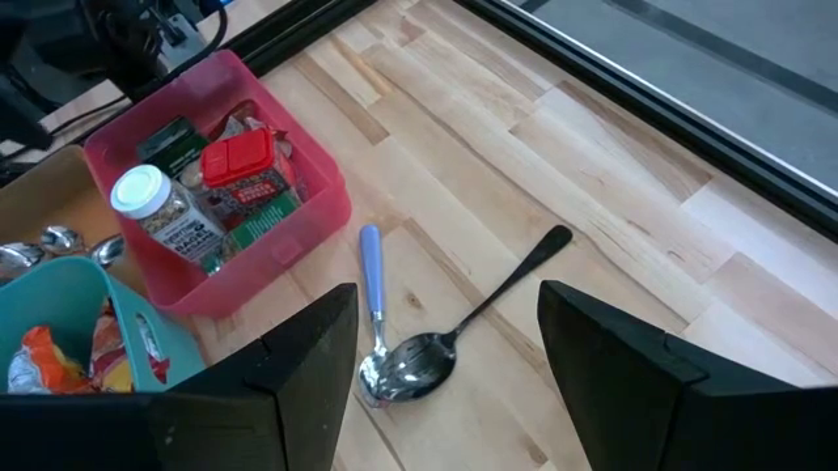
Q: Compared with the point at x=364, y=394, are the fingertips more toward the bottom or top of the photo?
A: top
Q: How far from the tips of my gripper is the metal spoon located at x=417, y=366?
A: approx. 23.0 cm
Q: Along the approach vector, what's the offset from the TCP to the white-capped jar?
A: approx. 22.9 cm
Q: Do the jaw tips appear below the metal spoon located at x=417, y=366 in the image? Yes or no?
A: no
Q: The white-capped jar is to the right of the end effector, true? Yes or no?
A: no
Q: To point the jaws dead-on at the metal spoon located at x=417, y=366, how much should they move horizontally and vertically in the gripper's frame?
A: 1.1 cm to the left / 15.2 cm down
